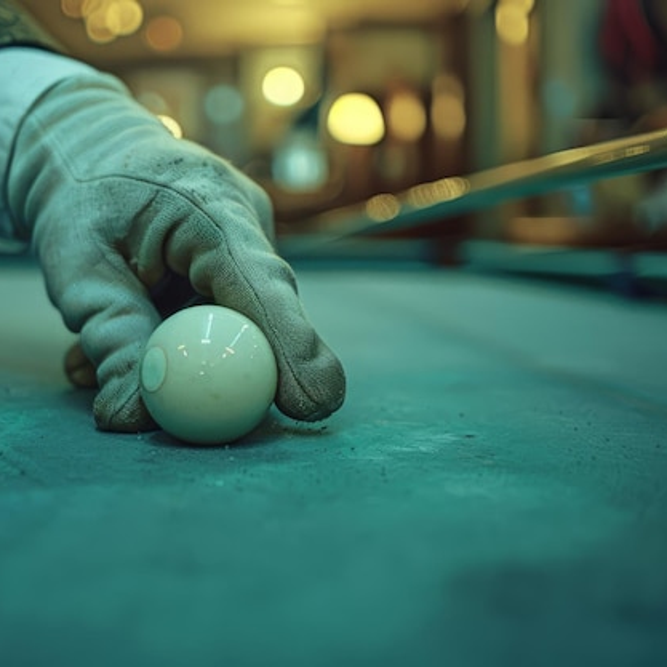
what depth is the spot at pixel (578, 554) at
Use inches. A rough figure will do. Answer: around 17 in
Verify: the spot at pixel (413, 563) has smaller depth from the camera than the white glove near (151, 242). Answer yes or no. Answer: yes
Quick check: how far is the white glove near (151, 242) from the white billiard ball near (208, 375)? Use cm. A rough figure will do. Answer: around 9 cm
